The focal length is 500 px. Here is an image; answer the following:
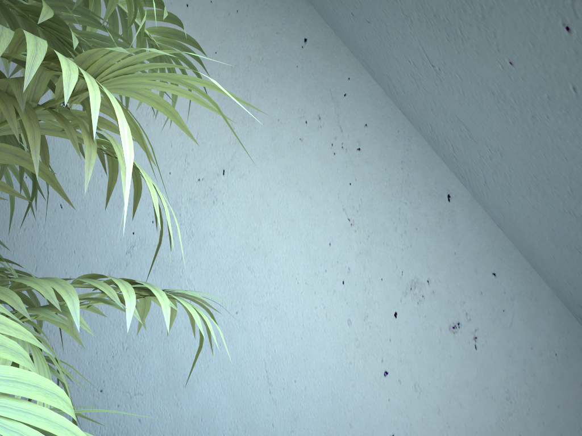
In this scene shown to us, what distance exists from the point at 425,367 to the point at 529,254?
43 centimetres

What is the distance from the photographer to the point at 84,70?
0.37 metres

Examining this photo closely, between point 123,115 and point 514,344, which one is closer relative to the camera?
point 123,115

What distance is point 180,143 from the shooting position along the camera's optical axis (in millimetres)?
1433

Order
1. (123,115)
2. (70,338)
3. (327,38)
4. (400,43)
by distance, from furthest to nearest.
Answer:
(327,38) > (70,338) > (400,43) > (123,115)

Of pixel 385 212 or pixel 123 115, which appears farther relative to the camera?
pixel 385 212

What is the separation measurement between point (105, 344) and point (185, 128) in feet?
3.75

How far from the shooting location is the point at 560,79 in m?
0.85

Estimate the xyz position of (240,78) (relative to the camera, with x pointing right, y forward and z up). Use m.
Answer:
(-0.15, 1.45, 0.40)

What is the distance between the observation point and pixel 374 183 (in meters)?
1.45

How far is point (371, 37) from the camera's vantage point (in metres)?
1.30

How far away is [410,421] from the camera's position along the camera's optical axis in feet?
4.64

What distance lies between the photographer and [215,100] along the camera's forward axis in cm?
145

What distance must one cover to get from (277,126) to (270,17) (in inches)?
12.6

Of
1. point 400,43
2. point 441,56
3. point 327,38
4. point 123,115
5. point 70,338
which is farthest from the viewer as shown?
point 327,38

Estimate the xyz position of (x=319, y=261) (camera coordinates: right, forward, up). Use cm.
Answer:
(8, 143, -12)

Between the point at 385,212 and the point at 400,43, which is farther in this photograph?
the point at 385,212

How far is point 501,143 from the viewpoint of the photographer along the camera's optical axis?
44.7 inches

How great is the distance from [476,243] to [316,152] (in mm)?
532

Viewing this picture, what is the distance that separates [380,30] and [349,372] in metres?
0.91

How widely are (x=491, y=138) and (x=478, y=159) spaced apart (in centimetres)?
13

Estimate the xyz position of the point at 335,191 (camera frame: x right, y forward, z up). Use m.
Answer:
(0.13, 1.45, 0.08)

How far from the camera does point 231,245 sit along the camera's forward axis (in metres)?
1.42
